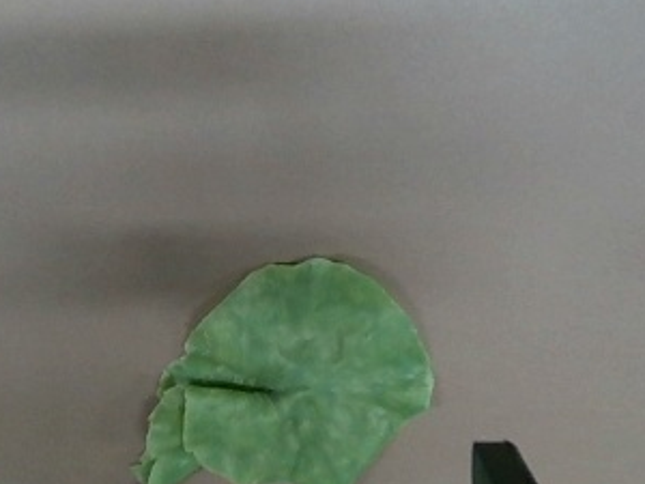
**Does the leaf near 306,371 measure less than 60 mm from side to side? Write 1 for yes and 0 for no.**
0

**Say the depth of the leaf near 306,371. In mm, please. Leave out the unit.**
370

